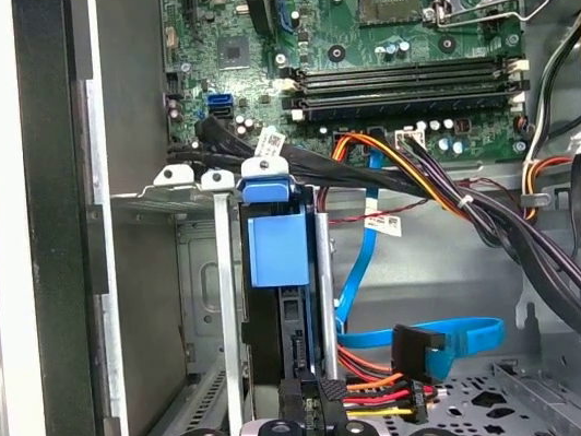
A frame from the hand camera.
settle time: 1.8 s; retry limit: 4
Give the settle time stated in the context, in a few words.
1.8 s
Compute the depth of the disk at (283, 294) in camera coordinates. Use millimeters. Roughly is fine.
Somewhere near 165 millimetres.
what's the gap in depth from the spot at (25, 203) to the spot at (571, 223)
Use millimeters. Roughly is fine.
82 millimetres more distance.
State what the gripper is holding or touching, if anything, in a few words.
Unclear; it is near the blue-and-black part
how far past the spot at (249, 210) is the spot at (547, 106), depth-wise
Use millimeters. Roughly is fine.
Roughly 132 millimetres farther from the camera.
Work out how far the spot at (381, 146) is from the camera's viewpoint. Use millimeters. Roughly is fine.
Its depth is about 254 millimetres.
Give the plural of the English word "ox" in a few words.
Oxen
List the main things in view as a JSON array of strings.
["green circuit board", "memory slots", "blue flat cable", "black cable bundle", "orange, red and yellow wires", "blue-and-black drive holder", "metal case"]
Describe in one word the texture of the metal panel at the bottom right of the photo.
Perforated
